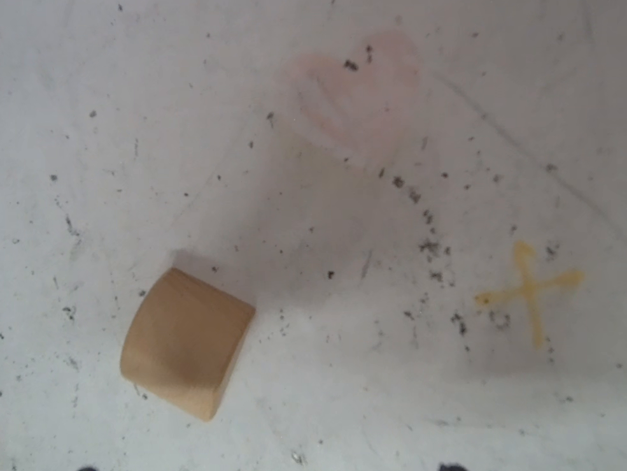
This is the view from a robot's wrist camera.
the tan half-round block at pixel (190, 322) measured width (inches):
1.2
